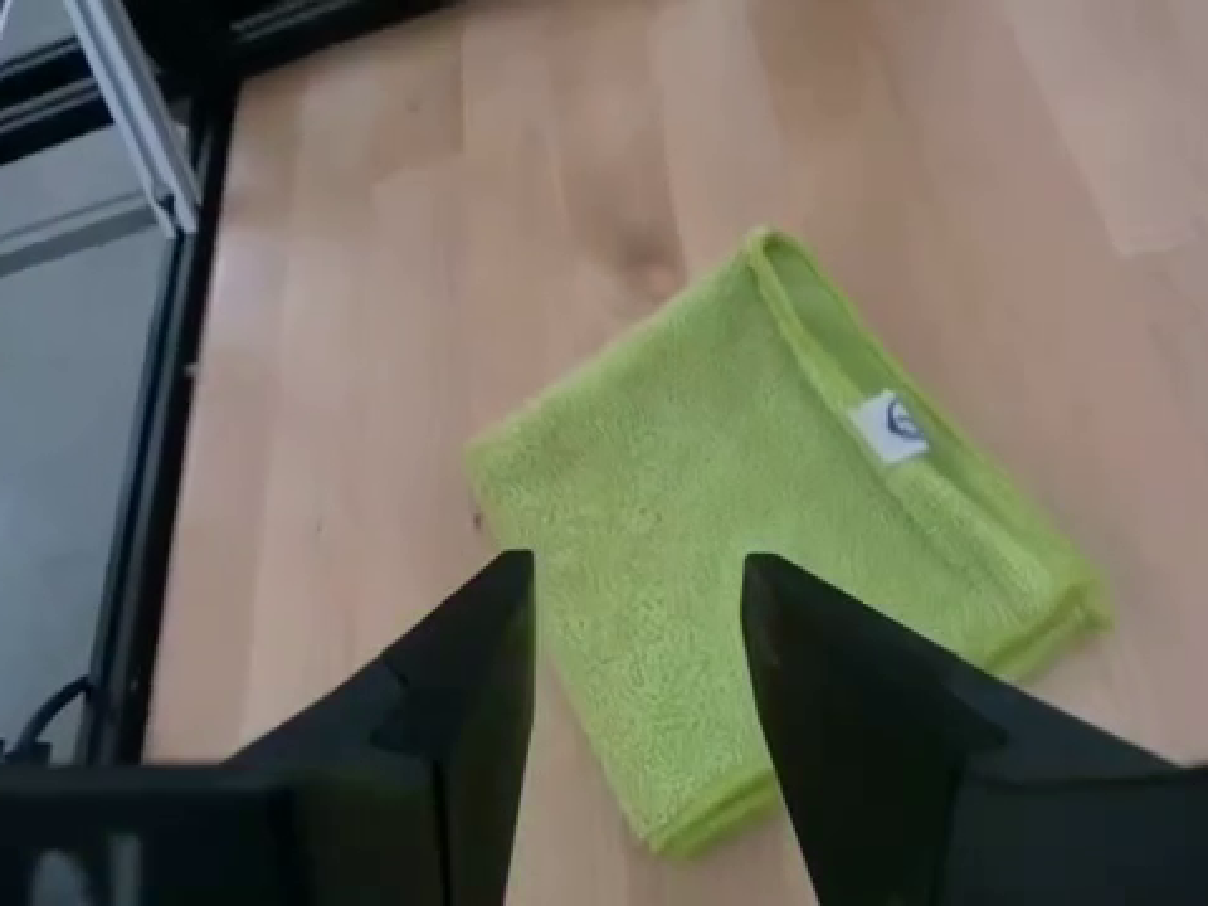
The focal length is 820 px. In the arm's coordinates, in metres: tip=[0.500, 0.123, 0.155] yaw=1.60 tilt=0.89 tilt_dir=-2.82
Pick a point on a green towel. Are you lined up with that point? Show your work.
Green towel: at (741, 439)
Where the gripper would land if lowered straight down: (801, 752)
Error right in the picture ≈ -0.008 m
Error up in the picture ≈ 0.108 m
Picture right, in the arm's axes = (cos(yaw), sin(yaw)) = (cos(1.60), sin(1.60)) = (-0.029, 1.000)
Picture up, in the arm's axes = (-sin(yaw), cos(yaw)) = (-1.000, -0.029)
Move = error right * picture right + error up * picture up = -0.008 * (-0.029, 1.000) + 0.108 * (-1.000, -0.029) = (-0.108, -0.011) m
Goal = tip + move = (0.500, 0.123) + (-0.108, -0.011) = (0.392, 0.112) m
Length of the move = sqrt((-0.108)^2 + (-0.011)^2) = 0.109 m
Lined up (within 0.02 m)? 0.109 >= 0.02, so no
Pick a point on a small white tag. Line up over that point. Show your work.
Small white tag: at (879, 416)
Where the gripper would land if lowered straight down: (801, 752)
Error right in the picture ≈ 0.039 m
Error up in the picture ≈ 0.101 m
Picture right, in the arm's axes = (cos(yaw), sin(yaw)) = (cos(1.60), sin(1.60)) = (-0.029, 1.000)
Picture up, in the arm's axes = (-sin(yaw), cos(yaw)) = (-1.000, -0.029)
Move = error right * picture right + error up * picture up = 0.039 * (-0.029, 1.000) + 0.101 * (-1.000, -0.029) = (-0.102, 0.036) m
Goal = tip + move = (0.500, 0.123) + (-0.102, 0.036) = (0.398, 0.159) m
Length of the move = sqrt((-0.102)^2 + 0.036^2) = 0.108 m
Lined up already (within 0.02 m)? 0.108 >= 0.02, so no
